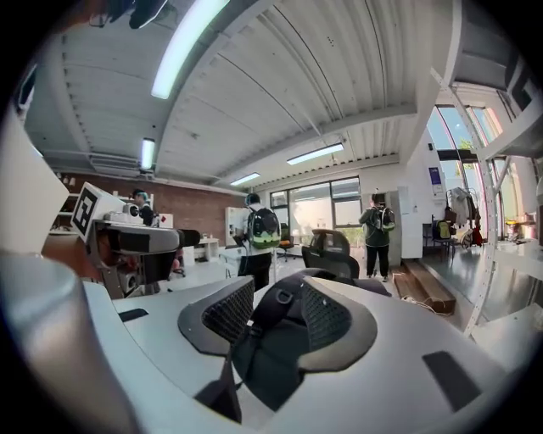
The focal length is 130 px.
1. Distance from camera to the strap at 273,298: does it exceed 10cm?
Yes.
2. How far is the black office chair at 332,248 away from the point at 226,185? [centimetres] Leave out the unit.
487
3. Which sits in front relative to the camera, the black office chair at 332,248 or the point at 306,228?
black office chair at 332,248
